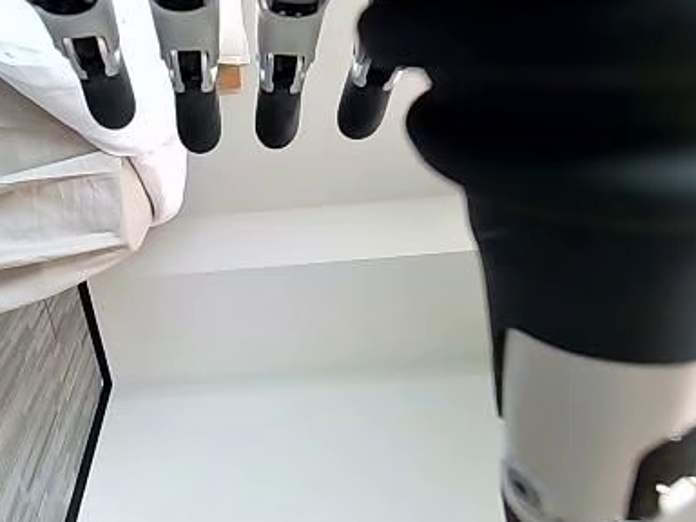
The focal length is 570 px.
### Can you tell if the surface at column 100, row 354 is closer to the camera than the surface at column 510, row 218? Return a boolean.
false

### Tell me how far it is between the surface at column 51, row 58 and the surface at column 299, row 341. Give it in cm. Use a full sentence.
A straight line from the surface at column 51, row 58 to the surface at column 299, row 341 would be 163.1 centimetres long.

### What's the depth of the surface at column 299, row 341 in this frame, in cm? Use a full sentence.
The surface at column 299, row 341 lies at roughly 217.5 centimetres from the camera.

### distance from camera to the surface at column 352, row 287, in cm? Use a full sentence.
The image puts the surface at column 352, row 287 at a depth of 210.2 centimetres.

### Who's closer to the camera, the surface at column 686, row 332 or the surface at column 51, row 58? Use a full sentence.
In the comparison between the surface at column 686, row 332 and the surface at column 51, row 58, the closer to the camera is the surface at column 686, row 332.

